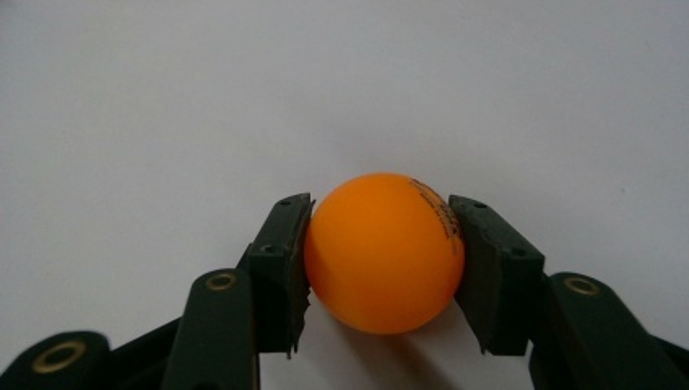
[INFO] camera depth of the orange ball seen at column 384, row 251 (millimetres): 65
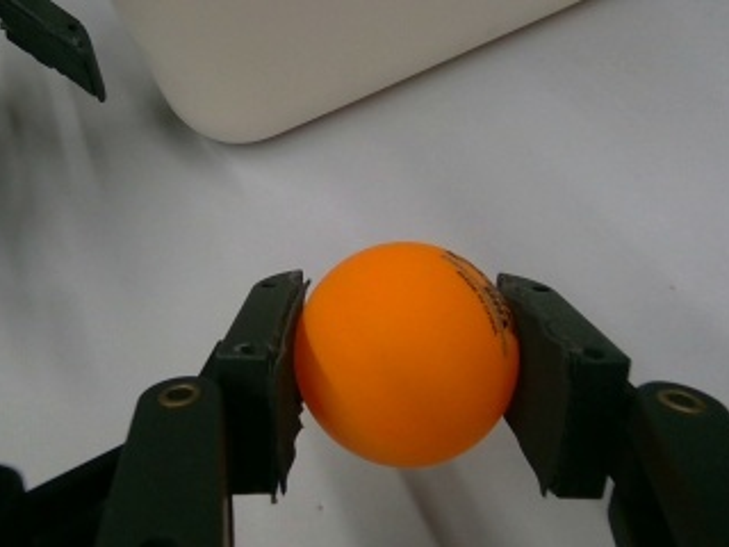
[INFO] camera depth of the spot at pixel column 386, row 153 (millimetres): 202
